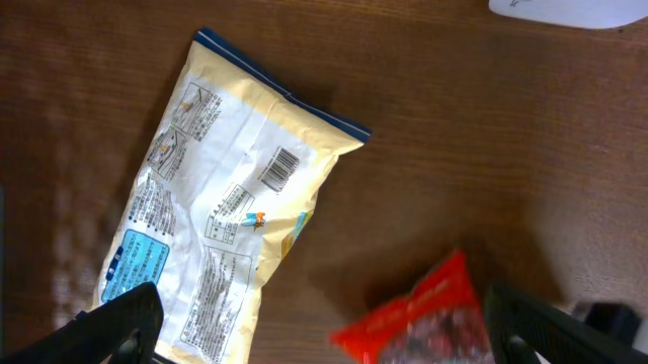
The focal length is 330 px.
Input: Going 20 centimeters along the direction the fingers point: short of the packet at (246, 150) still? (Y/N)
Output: N
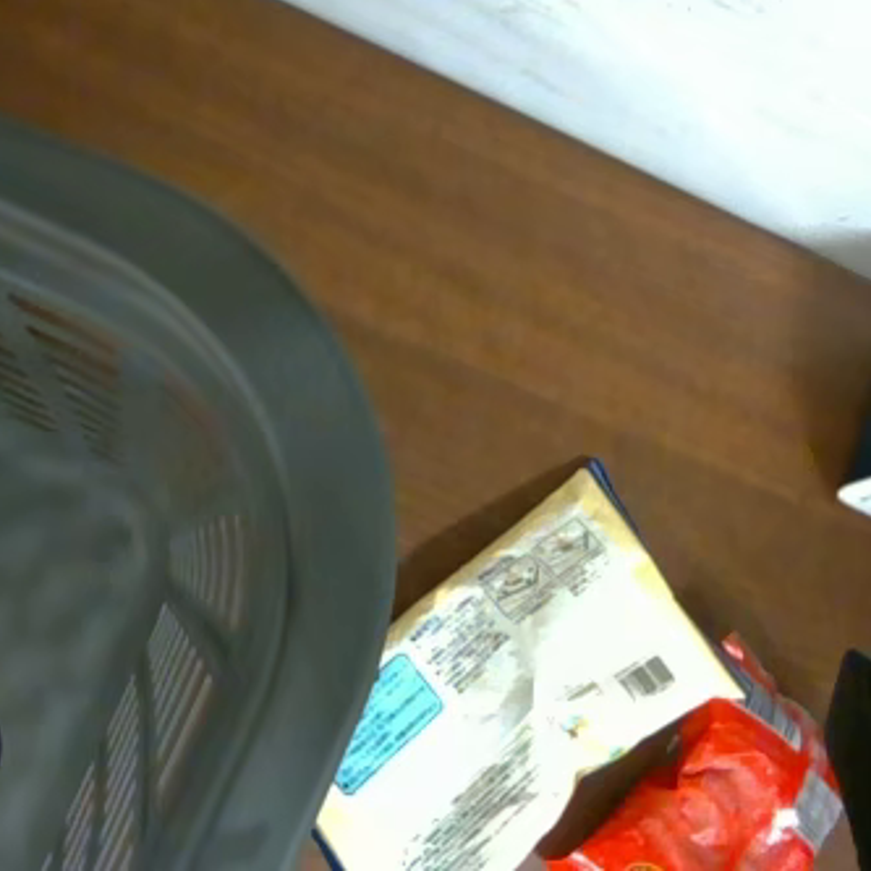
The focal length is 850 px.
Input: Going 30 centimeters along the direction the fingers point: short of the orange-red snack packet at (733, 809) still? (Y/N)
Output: N
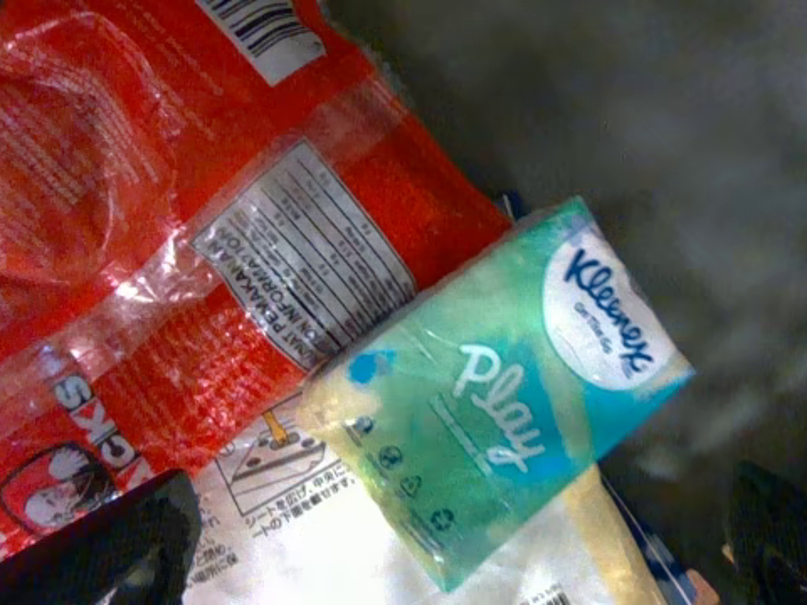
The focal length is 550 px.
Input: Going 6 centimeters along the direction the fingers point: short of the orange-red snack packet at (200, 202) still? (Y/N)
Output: N
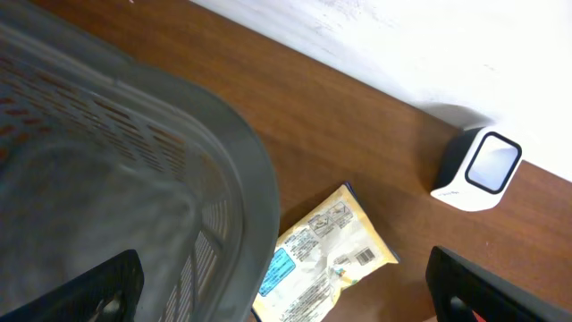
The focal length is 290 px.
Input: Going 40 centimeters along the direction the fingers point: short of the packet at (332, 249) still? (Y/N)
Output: N
